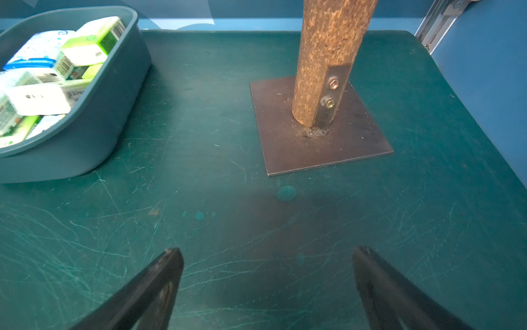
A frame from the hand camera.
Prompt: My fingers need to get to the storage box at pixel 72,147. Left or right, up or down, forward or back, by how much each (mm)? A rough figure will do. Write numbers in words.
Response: left one hundred eighty-two millimetres, up eighteen millimetres, forward ninety-six millimetres

